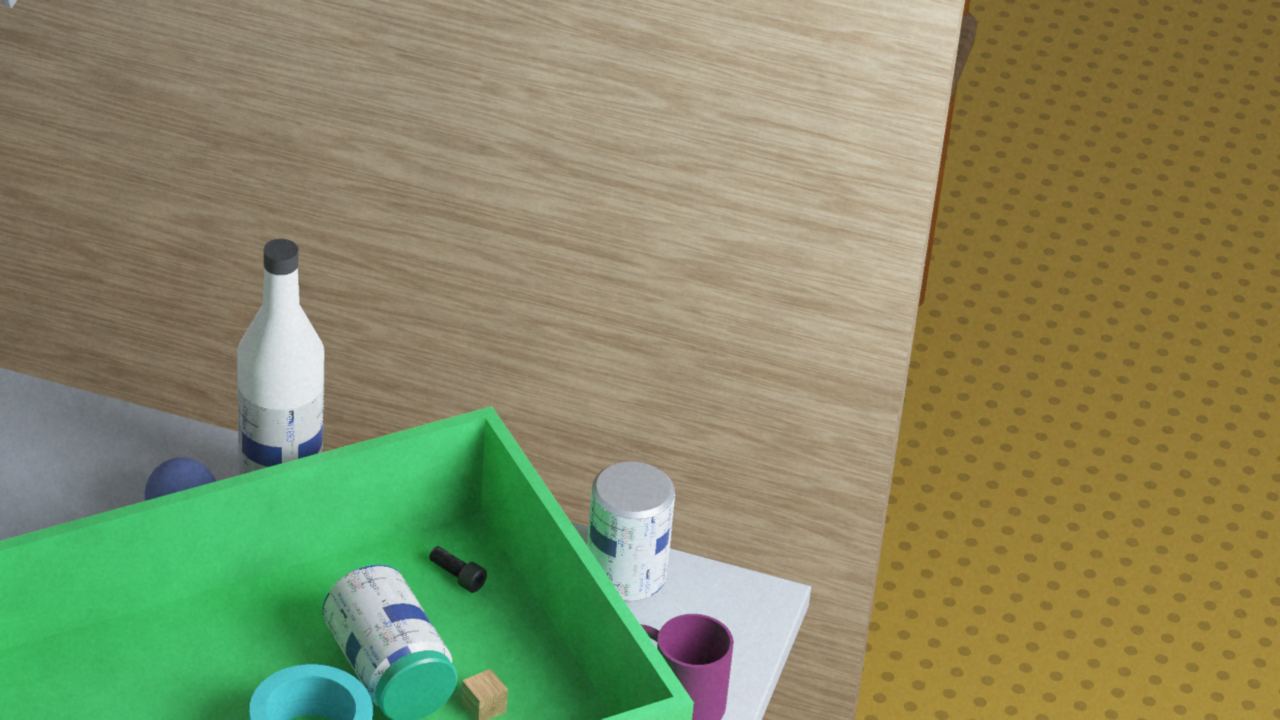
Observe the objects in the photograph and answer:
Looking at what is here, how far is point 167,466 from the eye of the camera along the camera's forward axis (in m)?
3.22

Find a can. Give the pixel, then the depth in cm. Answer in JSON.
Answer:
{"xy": [632, 527], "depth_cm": 315.9}

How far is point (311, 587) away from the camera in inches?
126.23

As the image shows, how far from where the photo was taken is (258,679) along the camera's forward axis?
3.12 metres

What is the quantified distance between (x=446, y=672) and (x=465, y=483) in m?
0.25

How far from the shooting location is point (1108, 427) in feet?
14.80

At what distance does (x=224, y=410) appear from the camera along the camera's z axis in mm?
3767

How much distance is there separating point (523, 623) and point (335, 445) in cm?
61.5

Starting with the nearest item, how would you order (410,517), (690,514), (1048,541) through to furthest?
(410,517), (690,514), (1048,541)

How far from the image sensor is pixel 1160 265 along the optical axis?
187.73 inches

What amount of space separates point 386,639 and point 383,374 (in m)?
0.65

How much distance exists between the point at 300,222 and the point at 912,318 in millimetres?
628

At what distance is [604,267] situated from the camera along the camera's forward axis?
3483 millimetres

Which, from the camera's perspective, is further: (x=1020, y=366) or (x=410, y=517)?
(x=1020, y=366)

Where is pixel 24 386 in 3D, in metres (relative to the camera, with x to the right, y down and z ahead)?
(-0.582, 0.025, 3.390)

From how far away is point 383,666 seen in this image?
304.9cm

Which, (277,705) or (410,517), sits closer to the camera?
(277,705)

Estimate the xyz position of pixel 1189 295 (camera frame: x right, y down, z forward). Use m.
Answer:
(0.724, -0.085, 4.724)

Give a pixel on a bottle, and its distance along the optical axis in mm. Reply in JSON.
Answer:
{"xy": [279, 372], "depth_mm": 3137}
